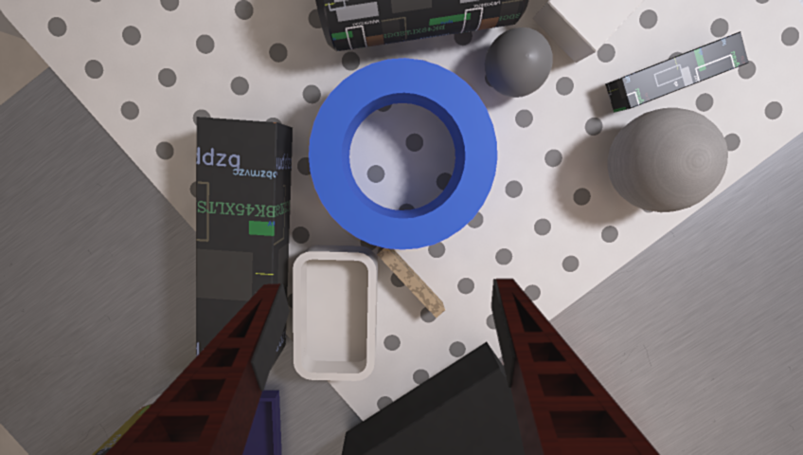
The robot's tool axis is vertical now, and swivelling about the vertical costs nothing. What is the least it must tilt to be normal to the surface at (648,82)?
Approx. 0°
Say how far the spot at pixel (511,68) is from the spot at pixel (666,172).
Approx. 10.9 cm
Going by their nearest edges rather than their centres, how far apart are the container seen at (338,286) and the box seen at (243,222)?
Approx. 0.9 cm
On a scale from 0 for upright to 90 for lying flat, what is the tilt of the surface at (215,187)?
Approx. 90°
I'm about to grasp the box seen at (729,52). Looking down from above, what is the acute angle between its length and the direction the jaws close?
Approx. 19°
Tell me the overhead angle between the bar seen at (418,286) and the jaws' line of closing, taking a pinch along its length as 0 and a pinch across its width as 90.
Approx. 50°
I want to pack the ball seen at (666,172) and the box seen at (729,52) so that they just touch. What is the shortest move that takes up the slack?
Approx. 0.7 cm
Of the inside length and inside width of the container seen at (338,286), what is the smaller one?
Approx. 4.6 cm
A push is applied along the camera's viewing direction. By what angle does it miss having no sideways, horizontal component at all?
Approx. 8°
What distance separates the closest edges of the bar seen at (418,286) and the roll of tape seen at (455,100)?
Approx. 0.4 cm
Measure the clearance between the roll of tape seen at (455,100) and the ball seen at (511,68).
Approx. 1.7 cm
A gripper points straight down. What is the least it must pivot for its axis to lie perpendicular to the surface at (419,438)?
Approx. 0°
